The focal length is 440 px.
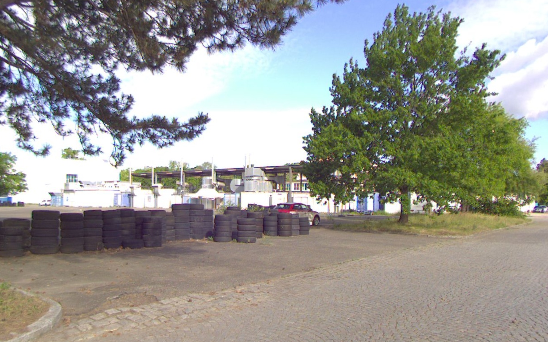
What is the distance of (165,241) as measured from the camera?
1441 centimetres

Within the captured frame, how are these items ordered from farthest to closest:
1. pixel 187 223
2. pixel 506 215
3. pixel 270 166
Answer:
pixel 270 166, pixel 506 215, pixel 187 223

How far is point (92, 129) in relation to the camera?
371 inches

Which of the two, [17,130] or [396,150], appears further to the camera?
[396,150]

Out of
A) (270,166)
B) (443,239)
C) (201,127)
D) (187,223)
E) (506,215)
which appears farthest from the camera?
(270,166)

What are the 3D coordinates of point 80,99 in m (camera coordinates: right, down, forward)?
(-4.78, -1.70, 10.57)

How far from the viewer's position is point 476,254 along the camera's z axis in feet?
43.0

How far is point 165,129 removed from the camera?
9.75m

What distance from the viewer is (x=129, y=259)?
33.4 ft

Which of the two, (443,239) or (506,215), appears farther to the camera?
(506,215)

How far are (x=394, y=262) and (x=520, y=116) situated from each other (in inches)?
1352

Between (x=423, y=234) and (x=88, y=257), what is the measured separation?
1562cm

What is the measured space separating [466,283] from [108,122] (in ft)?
25.1

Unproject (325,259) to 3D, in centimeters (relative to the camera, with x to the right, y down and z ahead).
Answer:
(127, 214, 1124)

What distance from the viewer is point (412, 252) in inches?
536

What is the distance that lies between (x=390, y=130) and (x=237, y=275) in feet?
61.9

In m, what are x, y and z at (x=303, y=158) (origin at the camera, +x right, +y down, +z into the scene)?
(1.75, -0.74, 27.73)

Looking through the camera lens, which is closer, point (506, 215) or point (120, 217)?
point (120, 217)

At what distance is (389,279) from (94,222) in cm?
839

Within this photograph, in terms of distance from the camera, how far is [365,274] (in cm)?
929

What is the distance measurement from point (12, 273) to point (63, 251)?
3883 millimetres

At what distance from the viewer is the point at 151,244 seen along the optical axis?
13336mm

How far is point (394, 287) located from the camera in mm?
7824
